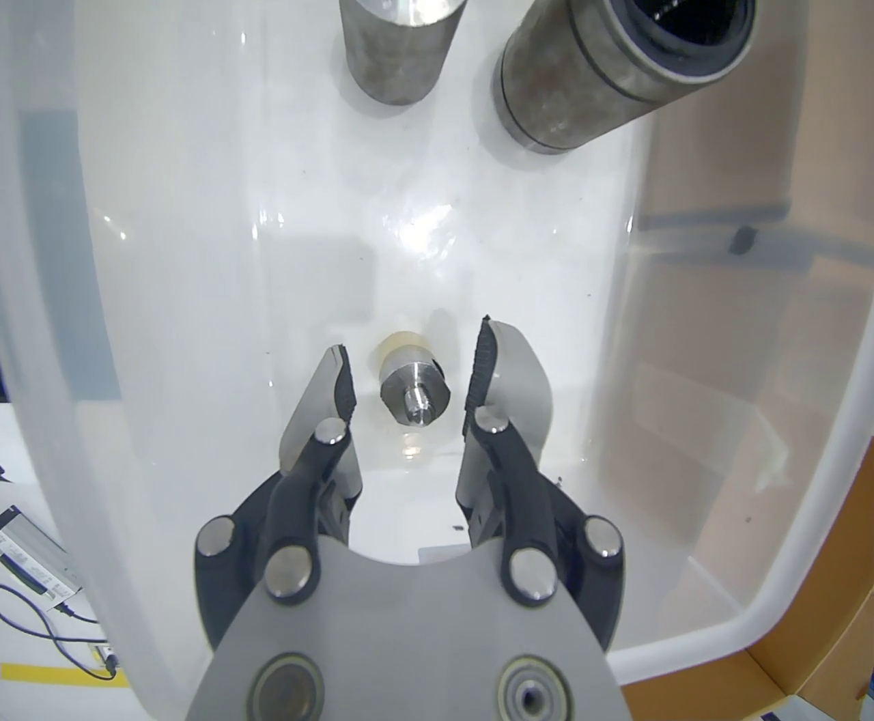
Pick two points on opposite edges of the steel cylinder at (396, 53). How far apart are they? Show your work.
True size ≈ 3.2 cm
Endpoints: (346, 53), (447, 53)
Apparent size = 447 − 346 = 101 px
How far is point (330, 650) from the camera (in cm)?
4.8
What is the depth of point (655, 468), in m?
0.14
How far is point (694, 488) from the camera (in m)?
0.12
